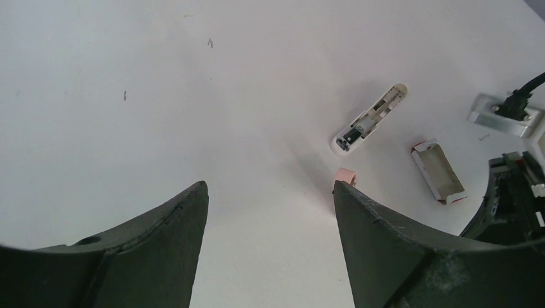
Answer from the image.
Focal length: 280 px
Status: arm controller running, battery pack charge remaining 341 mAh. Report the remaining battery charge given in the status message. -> The remaining battery charge is 341 mAh.
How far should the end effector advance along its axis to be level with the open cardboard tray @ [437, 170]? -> Around 125 millimeters.
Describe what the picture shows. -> Two dark gripper fingers reach over a pale tabletop holding a small pinkish object, a long narrow piece with rounded ends, a small open box, and some black equipment with a cable at the right.
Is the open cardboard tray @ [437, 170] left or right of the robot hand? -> Right.
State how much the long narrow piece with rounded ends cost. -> Can't tell from the photo.
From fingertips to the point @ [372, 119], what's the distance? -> Around 235 millimeters.
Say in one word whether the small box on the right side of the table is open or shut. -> Open.
